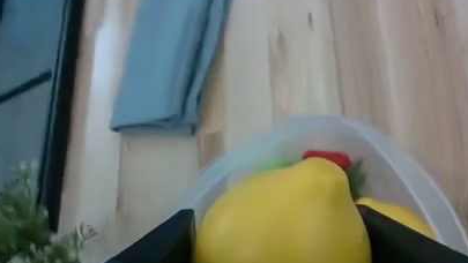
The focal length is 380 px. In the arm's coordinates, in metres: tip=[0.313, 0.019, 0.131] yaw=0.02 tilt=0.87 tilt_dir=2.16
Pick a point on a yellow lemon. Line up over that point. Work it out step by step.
Yellow lemon: pixel (283, 260)
Where the gripper would land: (271, 224)
Offset right in the image ≈ 0.016 m
Offset up in the image ≈ -0.013 m
Image right, in the arm's axes = (cos(yaw), sin(yaw)) = (cos(0.02), sin(0.02)) = (1.000, 0.020)
Image up, in the arm's axes = (-sin(yaw), cos(yaw)) = (-0.020, 1.000)
Move = offset right × image right + offset up × image up = 0.016 × (1.000, 0.020) + (-0.013) × (-0.020, 1.000) = (0.016, -0.013) m
Target = tip + move = (0.313, 0.019) + (0.016, -0.013) = (0.329, 0.006) m
Distance to move = √(0.016² + (-0.013)²) = 0.021 m
Lined up to begin with (within 0.02 m)? 0.021 ≥ 0.02, so no
